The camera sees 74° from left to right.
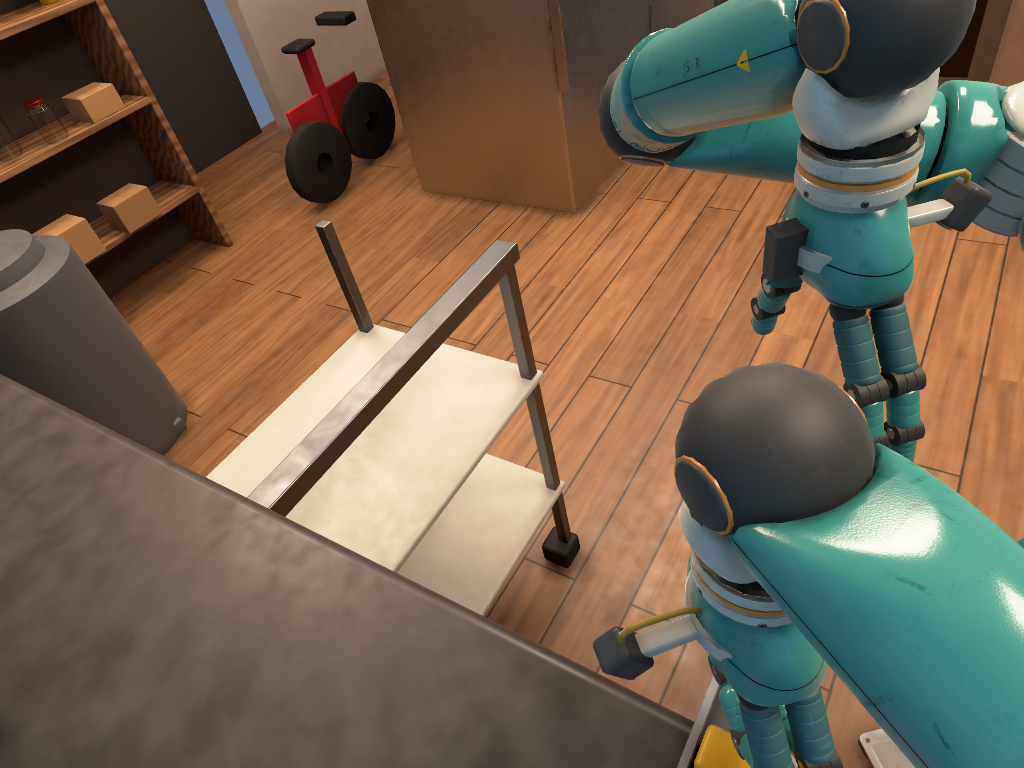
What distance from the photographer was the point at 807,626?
8.91 inches

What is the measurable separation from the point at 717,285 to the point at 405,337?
159.9cm

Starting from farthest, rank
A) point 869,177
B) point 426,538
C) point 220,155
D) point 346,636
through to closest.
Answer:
point 220,155, point 426,538, point 346,636, point 869,177

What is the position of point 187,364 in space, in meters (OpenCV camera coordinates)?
(-1.185, -0.071, 2.500)

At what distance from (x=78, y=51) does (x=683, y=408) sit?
2.620 m

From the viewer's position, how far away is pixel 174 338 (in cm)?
263.9

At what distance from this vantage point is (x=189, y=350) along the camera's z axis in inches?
100.88

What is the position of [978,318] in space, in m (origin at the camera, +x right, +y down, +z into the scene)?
(1.339, -0.188, 1.965)

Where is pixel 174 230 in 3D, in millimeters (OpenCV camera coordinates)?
(-1540, -700, 3124)

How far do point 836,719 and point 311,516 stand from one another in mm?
1044

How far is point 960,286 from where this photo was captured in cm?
207.2

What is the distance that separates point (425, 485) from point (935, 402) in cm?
141.6

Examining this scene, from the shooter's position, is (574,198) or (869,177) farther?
(574,198)

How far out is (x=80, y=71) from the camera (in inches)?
104.02

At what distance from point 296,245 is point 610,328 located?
1.542 metres

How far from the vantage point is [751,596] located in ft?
0.950

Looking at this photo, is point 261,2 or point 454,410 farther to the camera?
point 261,2

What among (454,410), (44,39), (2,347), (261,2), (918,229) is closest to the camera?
(454,410)

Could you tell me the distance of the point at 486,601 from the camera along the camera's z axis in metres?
1.306

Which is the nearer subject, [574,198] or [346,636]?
[346,636]

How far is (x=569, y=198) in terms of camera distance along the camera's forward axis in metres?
2.722

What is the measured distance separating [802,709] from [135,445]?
755mm

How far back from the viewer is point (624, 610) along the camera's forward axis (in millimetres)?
1524
